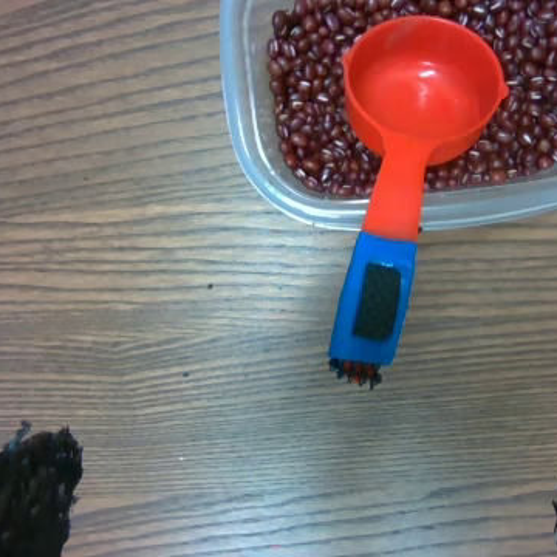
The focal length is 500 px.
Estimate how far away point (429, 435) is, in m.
0.27
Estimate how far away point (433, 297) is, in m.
0.26
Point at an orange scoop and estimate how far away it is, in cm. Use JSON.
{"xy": [426, 84], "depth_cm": 22.6}
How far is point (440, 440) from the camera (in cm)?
27.1
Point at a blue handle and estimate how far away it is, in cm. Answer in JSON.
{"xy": [381, 252], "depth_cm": 17.7}
